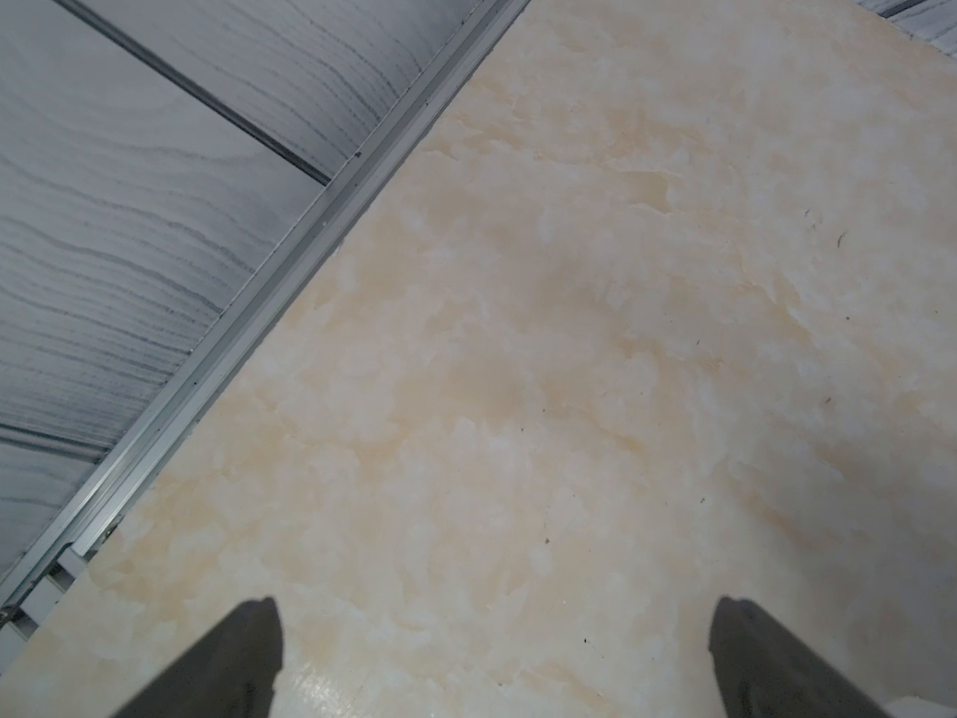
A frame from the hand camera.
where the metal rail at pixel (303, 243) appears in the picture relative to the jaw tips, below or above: above
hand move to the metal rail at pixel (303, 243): 12.2 cm left, 0.1 cm up and 25.6 cm forward
